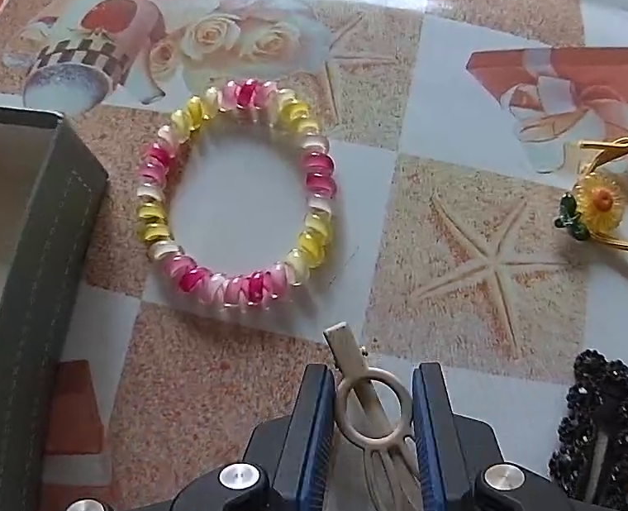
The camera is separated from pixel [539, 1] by 178 mm.
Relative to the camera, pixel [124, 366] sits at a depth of 141 mm.
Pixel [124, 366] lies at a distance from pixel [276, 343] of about 46 mm.
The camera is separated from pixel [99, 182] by 153 mm.
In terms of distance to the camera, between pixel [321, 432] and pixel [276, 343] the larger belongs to pixel [276, 343].
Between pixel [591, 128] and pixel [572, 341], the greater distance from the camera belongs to pixel [591, 128].
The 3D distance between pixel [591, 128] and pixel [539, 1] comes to 65 mm.
